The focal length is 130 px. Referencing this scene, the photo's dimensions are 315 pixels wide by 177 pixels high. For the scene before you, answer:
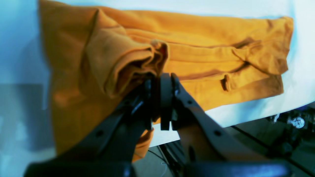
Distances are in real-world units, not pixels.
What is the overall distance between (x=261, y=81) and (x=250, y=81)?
0.157ft

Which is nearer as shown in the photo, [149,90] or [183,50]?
[149,90]

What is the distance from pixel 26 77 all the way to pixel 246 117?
41.0 cm

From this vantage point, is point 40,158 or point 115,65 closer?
point 115,65

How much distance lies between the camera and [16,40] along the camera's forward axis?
12.6 centimetres

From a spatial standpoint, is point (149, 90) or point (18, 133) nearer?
point (149, 90)

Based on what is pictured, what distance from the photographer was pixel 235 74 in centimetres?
24.9

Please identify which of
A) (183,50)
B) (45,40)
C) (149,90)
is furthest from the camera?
(183,50)

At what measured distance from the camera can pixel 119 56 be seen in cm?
10.6

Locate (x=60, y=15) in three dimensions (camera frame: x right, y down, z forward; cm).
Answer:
(-10.1, -7.6, 13.4)

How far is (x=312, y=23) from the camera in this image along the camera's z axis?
1.197 feet

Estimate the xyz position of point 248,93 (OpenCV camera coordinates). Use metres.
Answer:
(0.198, 0.009, 0.297)

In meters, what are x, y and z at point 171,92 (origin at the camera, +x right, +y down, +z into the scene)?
(0.008, 0.002, 0.095)

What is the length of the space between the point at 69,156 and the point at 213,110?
26.8 centimetres

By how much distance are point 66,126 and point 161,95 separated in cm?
12.8

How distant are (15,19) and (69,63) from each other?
0.059m

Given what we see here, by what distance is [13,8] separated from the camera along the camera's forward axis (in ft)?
0.392

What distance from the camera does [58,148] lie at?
0.513ft

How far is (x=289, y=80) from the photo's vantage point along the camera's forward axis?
382 mm

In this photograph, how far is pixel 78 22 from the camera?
13.6cm

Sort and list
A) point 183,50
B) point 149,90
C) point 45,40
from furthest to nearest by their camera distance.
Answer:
point 183,50
point 45,40
point 149,90

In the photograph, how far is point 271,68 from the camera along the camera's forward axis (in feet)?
0.909

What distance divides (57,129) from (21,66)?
7.6 cm
